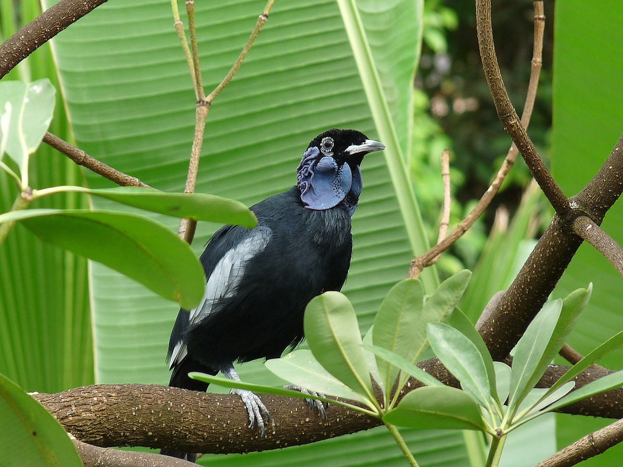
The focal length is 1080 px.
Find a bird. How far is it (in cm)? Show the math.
Pixel: (273, 270)
Endpoints: (160, 452), (362, 133)
Size in the image = sqrt((362 - 160)^2 + (452 - 133)^2) = 378 px
True size ≈ 31.0 cm
Distance = focal length * true size / size in the image = 1080 * 31.0 / 378 = 88.6 cm
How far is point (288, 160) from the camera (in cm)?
97.0
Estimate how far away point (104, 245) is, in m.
0.51
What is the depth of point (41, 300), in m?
0.97
